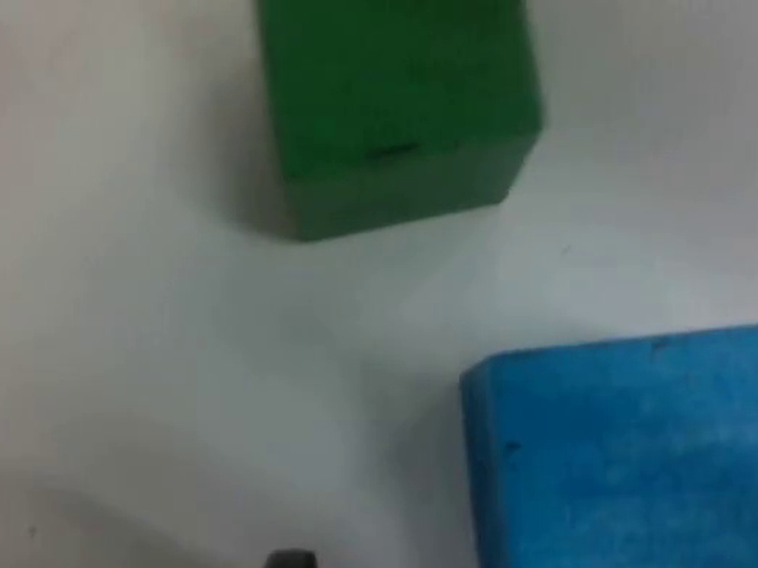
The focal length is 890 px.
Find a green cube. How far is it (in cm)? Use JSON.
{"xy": [387, 111], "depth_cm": 16.0}
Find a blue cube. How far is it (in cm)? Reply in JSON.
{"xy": [636, 481], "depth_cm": 15.4}
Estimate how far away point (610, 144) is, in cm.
20.9
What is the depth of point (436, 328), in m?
0.206
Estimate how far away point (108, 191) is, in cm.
21.2
